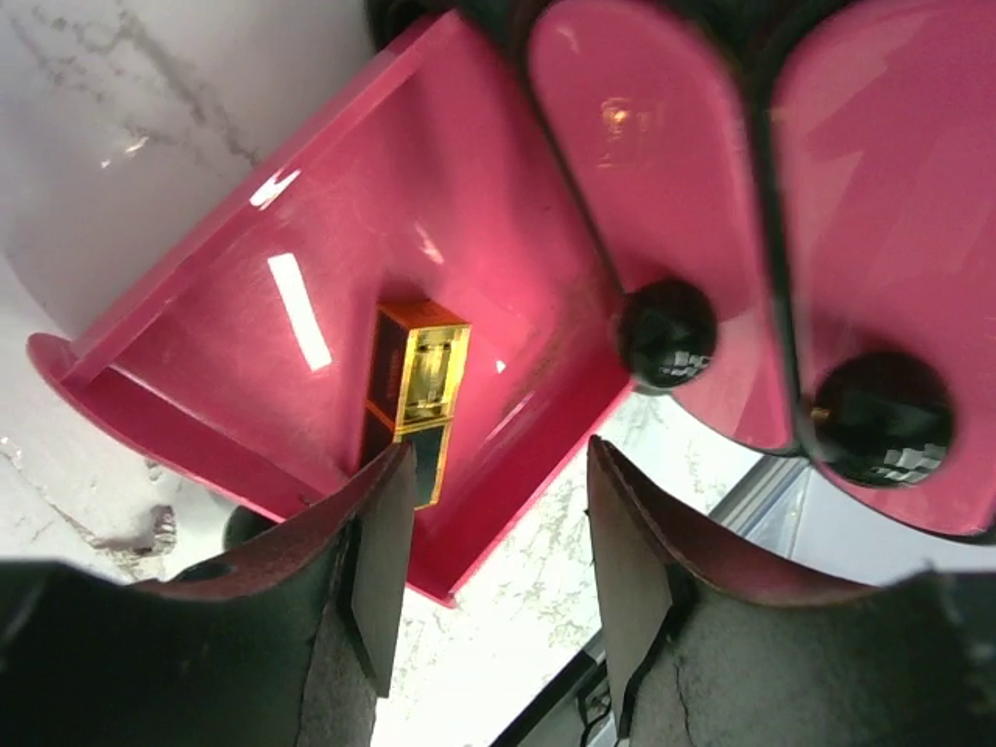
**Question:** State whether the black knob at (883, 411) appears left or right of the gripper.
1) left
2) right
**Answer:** 2

